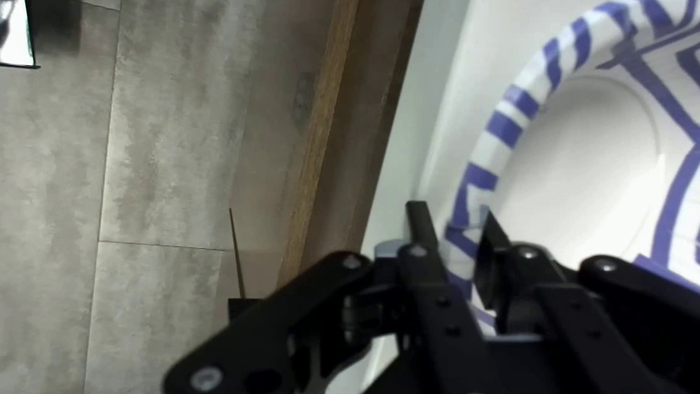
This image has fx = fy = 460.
<question>Where along the depth axis is pixel <481, 43>, counting from the camera?
Options: 97 millimeters | 158 millimeters</question>
<answer>158 millimeters</answer>
<question>Say which is more distant from the camera: pixel <484, 3> or pixel <206, 169>.
Options: pixel <206, 169> | pixel <484, 3></question>
<answer>pixel <206, 169></answer>
<question>Calculate the distance from pixel <481, 43> to pixel <428, 222>.
Options: 65 millimeters | 16 millimeters | 40 millimeters | 25 millimeters</question>
<answer>65 millimeters</answer>
<question>Is pixel <597, 379> at a shallower depth than pixel <40, 333>?
Options: Yes | No</question>
<answer>Yes</answer>
<question>Please tell me whether pixel <428, 222> or pixel <241, 360> is farther from the camera.
Options: pixel <428, 222> | pixel <241, 360></question>
<answer>pixel <428, 222></answer>
<question>Estimate the true distance between pixel <40, 333> and pixel <597, 379>.
Options: 1212 millimeters | 600 millimeters | 297 millimeters</question>
<answer>1212 millimeters</answer>
<question>Distance between pixel <241, 360> and pixel <206, 169> please
Options: 688 millimeters | 1351 millimeters | 491 millimeters | 964 millimeters</question>
<answer>964 millimeters</answer>
